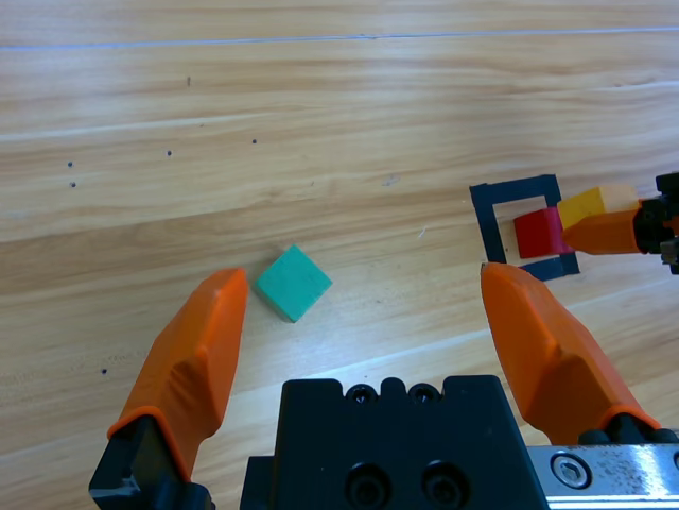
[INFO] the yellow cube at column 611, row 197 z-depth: 314mm
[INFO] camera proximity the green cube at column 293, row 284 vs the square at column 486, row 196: the green cube
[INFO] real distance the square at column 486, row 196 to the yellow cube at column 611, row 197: 105mm
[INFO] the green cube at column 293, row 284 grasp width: 42mm
